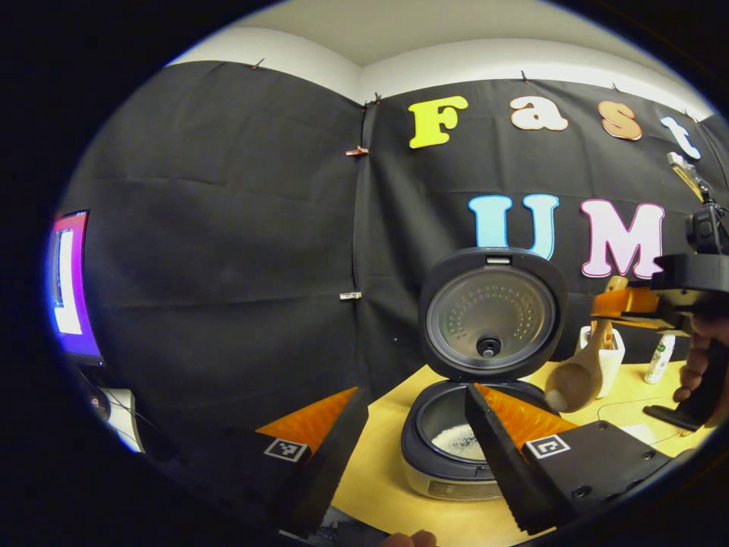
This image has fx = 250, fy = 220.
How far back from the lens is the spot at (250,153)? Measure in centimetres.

It's 66.5 centimeters away.

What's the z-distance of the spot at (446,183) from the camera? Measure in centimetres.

Roughly 85.5 centimeters from the viewpoint.

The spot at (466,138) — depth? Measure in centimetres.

The camera is 78.3 centimeters from the spot at (466,138).

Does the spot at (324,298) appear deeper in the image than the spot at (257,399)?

Yes.

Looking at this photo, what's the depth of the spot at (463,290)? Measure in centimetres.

32.6 centimeters from the camera.

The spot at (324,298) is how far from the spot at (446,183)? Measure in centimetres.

My estimate is 69.4 centimeters.

